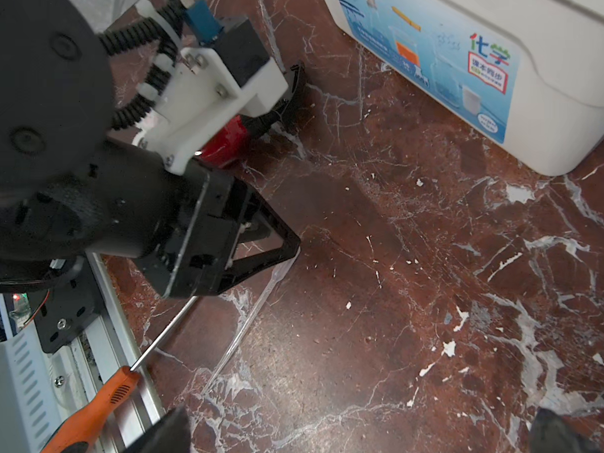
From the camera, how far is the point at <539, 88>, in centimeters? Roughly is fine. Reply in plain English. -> The z-distance from the camera to the point at <539, 88> is 17 centimeters.
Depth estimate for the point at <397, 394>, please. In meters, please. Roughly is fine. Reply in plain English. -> Relative to the camera, the point at <397, 394> sits at a depth of 0.24 meters.
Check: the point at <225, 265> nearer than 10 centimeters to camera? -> No.
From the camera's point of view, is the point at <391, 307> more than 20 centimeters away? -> Yes.
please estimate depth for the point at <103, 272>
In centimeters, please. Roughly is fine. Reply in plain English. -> Seen from the camera, the point at <103, 272> lies at a depth of 39 centimeters.
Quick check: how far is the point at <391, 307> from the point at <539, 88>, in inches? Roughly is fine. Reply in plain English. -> distance from the point at <391, 307> to the point at <539, 88> is roughly 7 inches
